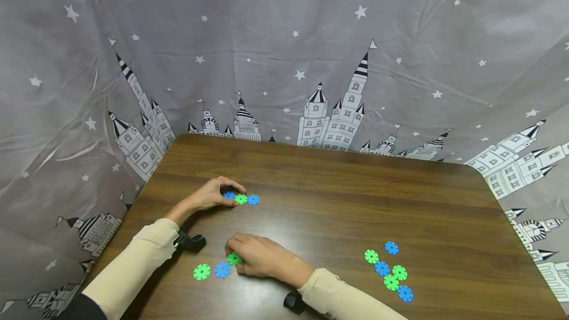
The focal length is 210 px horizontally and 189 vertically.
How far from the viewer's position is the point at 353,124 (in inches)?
25.86

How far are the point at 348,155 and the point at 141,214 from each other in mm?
601

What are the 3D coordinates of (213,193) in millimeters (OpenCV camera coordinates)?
(-183, 86, 488)

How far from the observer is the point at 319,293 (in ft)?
1.117

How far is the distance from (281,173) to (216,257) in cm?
28.3

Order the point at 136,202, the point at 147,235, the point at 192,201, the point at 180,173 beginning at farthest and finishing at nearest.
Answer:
the point at 180,173
the point at 136,202
the point at 192,201
the point at 147,235

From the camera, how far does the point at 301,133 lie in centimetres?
66.7

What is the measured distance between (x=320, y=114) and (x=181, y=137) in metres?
0.444

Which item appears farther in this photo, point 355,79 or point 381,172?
point 381,172

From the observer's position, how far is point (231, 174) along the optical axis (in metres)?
0.608

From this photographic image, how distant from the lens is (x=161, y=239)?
38.4cm

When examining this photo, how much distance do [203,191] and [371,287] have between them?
432 mm

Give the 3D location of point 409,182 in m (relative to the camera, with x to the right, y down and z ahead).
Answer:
(0.353, 0.078, 0.657)

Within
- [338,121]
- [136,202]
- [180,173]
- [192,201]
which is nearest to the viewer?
[192,201]

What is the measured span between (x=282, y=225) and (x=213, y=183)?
0.656ft

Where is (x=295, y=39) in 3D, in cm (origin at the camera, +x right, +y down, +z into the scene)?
(0.4, -28.5, 45.5)

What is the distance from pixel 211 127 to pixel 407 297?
2.330 ft

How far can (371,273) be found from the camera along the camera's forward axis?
47.6cm

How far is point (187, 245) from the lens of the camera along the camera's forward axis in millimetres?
433

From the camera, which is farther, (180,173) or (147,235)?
(180,173)

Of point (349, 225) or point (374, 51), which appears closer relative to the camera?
point (374, 51)

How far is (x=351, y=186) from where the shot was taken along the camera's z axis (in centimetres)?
62.1

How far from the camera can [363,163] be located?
2.285ft
